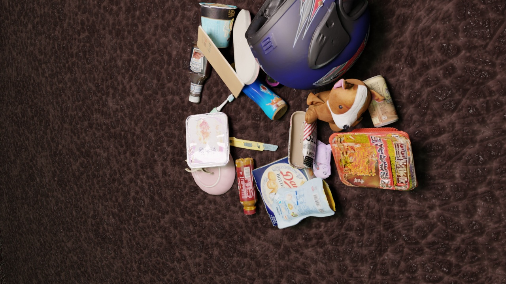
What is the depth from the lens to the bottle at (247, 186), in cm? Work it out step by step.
Edge pixels: (244, 158), (248, 214)
Real size across the view ≈ 17.8 cm
Size in the image = √((248 - 244)² + (214 - 158)²) = 56 px
Focal length ≈ 360 px
Depth = focal length × real size / size in the image = 360 × 17.8 / 56 = 114.4 cm
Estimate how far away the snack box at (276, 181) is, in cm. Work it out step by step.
Edge pixels: (254, 169), (277, 225)
Real size across the view ≈ 17.9 cm
Size in the image = √((277 - 254)² + (225 - 169)²) = 61 px
Depth = focal length × real size / size in the image = 360 × 17.9 / 61 = 105.6 cm
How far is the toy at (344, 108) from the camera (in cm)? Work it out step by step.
Edge pixels: (305, 122), (375, 91)
Real size across the view ≈ 18.3 cm
Size in the image = √((375 - 305)² + (122 - 91)²) = 77 px
Depth = focal length × real size / size in the image = 360 × 18.3 / 77 = 85.6 cm
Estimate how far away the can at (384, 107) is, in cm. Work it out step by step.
Edge pixels: (370, 77), (387, 124)
Real size across the view ≈ 12.0 cm
Size in the image = √((387 - 370)² + (124 - 77)²) = 50 px
Depth = focal length × real size / size in the image = 360 × 12.0 / 50 = 86.4 cm
